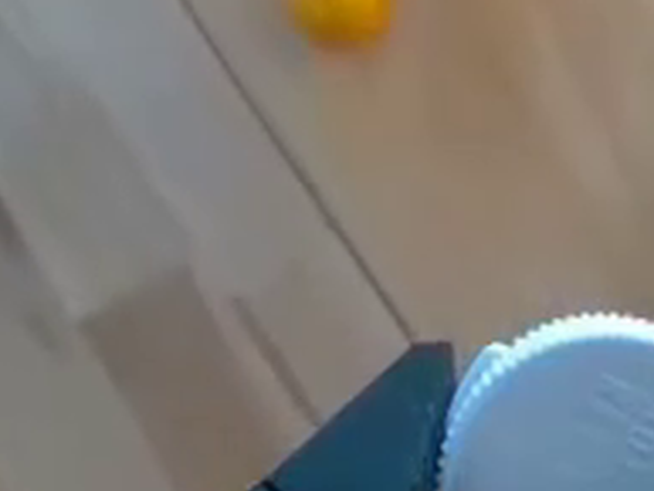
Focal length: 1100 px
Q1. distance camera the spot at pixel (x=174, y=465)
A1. 35 centimeters

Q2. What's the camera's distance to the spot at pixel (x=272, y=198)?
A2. 38 centimeters

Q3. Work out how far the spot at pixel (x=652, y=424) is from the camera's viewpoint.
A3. 8 centimeters

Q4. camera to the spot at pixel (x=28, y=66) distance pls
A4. 40 centimeters

